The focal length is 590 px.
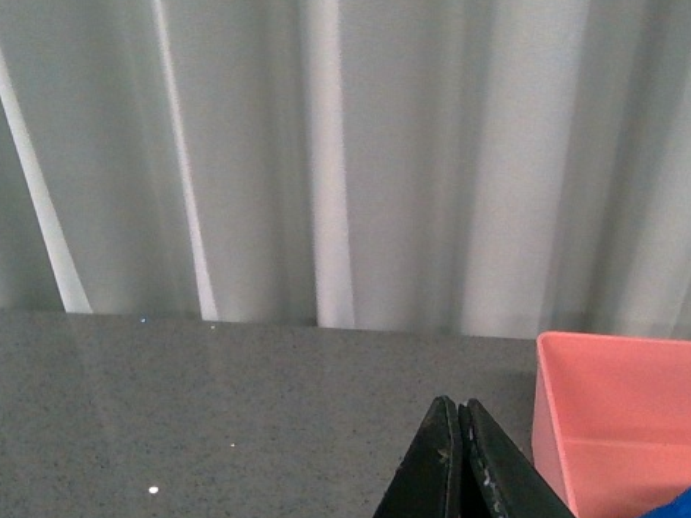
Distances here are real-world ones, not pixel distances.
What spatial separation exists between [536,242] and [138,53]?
44.0cm

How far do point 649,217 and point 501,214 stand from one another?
0.479 ft

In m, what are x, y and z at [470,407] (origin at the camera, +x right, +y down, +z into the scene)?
(0.020, 0.024, 0.092)

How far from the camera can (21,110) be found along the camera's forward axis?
576 millimetres

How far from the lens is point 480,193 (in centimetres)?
58.3

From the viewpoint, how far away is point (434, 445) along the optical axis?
0.268 feet

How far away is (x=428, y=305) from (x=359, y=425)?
7.75 inches

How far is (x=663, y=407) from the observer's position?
1.544ft

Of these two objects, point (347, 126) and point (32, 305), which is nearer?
point (347, 126)

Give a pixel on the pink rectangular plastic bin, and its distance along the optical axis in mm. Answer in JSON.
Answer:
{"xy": [672, 401], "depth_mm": 468}

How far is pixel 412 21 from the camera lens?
514 millimetres

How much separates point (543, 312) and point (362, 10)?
366mm

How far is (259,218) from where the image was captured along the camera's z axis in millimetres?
640

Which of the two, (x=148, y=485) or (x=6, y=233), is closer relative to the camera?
(x=148, y=485)

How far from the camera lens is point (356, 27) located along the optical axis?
19.79 inches

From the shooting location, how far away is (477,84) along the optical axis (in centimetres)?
53.9

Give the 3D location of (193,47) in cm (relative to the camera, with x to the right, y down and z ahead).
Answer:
(-13.4, -18.8, 53.8)

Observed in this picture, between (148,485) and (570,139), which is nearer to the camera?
(148,485)
